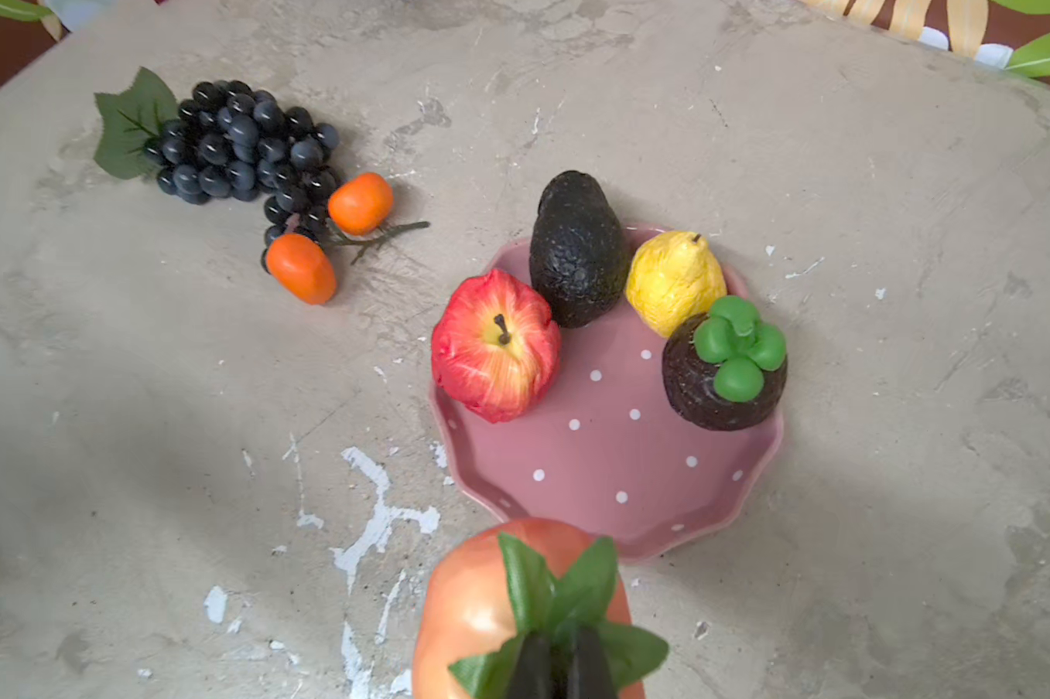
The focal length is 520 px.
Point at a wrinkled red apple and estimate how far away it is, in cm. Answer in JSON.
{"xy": [495, 359], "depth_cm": 24.4}
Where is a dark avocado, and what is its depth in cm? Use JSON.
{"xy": [576, 249], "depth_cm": 27.7}
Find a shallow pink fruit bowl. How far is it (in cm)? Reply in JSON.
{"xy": [611, 458], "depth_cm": 28.9}
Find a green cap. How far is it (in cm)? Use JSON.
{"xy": [723, 374], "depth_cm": 24.5}
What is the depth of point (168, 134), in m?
0.361
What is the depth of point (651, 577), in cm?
27.4
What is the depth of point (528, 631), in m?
0.098
